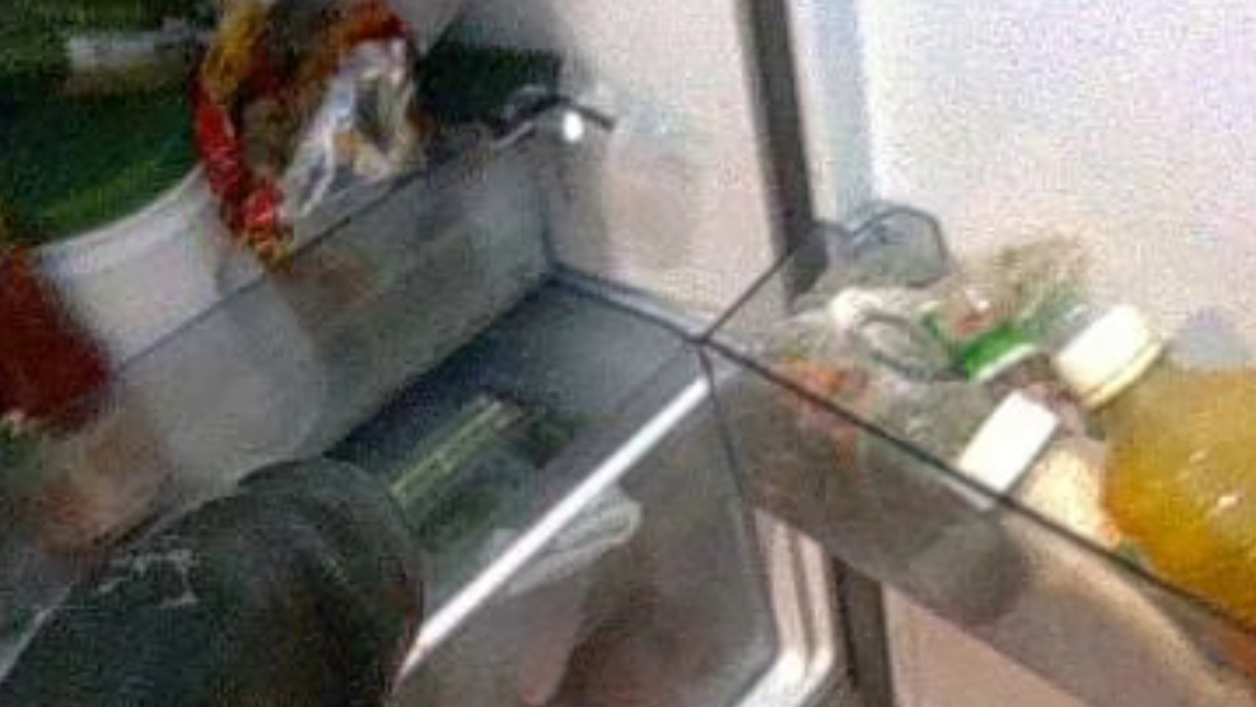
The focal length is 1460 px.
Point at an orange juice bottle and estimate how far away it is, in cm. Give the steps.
Position in the image: (1212, 449)
Edge pixels: (1138, 547), (1219, 373)
Apparent size = √((1219 − 1138)² + (547 − 373)²) = 192 px
Actual size ≈ 5.8 cm
Depth = focal length × actual size ÷ apparent size = 1460 × 5.8 ÷ 192 = 44.1 cm
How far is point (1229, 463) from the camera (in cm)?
41.9
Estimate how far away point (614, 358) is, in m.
0.766
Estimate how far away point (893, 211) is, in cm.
60.3
